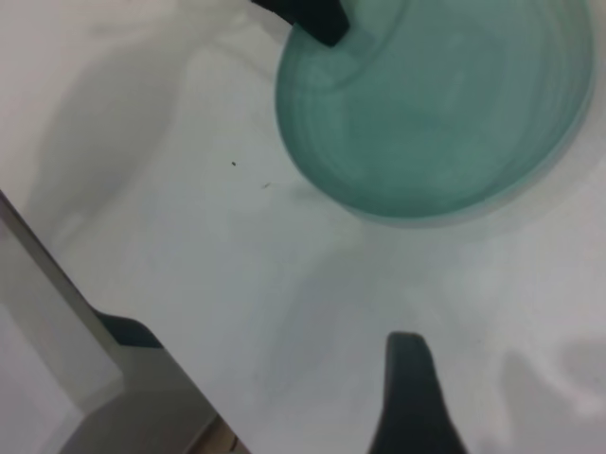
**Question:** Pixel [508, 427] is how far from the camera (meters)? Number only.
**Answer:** 0.311

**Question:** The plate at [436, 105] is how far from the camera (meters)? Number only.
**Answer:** 0.364

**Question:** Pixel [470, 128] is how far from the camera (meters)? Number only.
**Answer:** 0.352

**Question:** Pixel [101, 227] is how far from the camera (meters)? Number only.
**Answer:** 0.459

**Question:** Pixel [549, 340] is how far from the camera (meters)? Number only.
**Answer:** 0.313

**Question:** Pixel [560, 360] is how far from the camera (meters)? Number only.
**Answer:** 0.308

